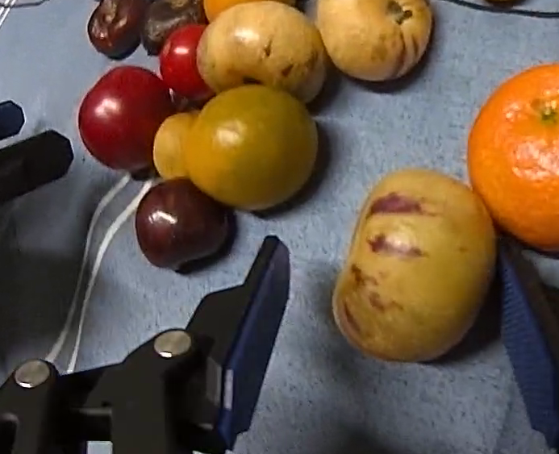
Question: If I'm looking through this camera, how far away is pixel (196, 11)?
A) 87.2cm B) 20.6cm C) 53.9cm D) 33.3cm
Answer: B)

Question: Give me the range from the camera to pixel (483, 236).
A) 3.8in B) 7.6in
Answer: A)

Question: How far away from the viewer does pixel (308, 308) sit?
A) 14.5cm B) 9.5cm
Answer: A)

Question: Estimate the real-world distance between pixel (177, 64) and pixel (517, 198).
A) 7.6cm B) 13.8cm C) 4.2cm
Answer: B)

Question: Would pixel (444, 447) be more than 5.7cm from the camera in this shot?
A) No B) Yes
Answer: B)

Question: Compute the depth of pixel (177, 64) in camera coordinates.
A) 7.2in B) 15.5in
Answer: A)

